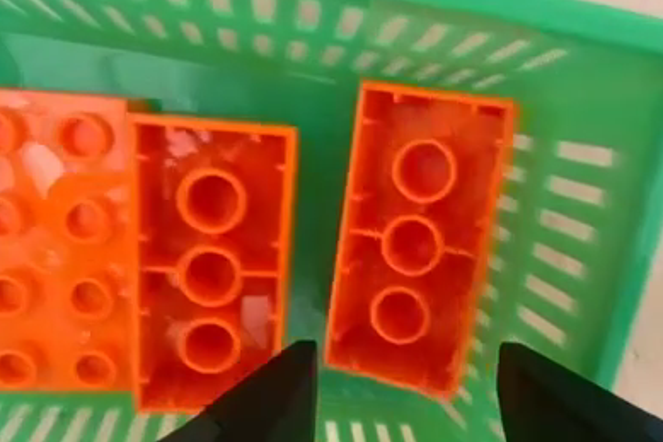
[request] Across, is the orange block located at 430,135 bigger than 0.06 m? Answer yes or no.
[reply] no
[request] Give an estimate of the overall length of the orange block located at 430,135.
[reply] approximately 0.063 m
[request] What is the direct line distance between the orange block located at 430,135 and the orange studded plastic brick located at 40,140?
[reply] approximately 0.079 m
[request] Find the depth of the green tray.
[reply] approximately 0.116 m
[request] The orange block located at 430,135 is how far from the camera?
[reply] approximately 0.113 m
